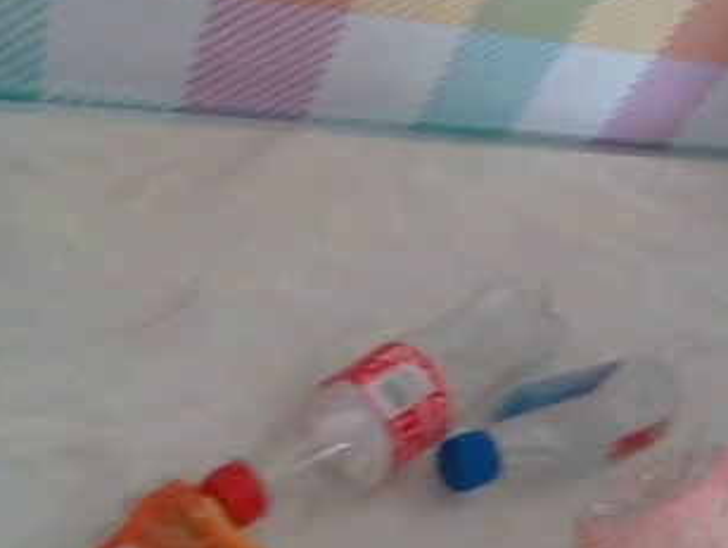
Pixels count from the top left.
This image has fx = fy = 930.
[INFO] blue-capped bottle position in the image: (565, 425)
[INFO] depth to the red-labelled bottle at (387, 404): 451 millimeters
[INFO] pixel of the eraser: can't see any eraser
